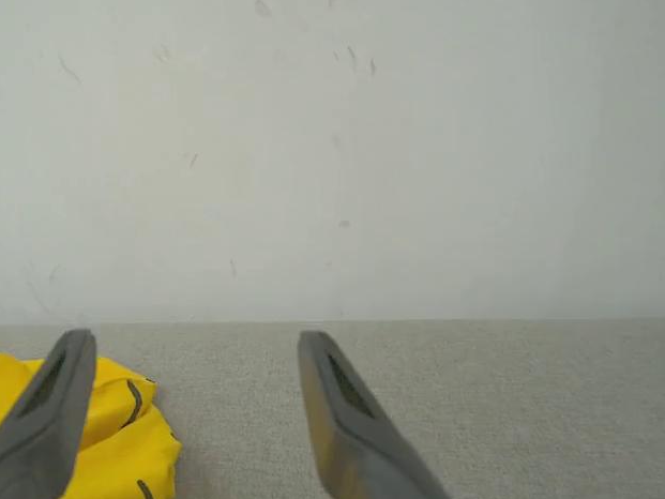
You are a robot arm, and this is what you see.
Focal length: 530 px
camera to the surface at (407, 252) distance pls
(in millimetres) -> ~591 mm
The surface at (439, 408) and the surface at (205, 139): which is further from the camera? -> The surface at (205, 139)
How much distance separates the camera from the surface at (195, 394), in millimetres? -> ~351 mm
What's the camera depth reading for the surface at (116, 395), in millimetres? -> ~297 mm
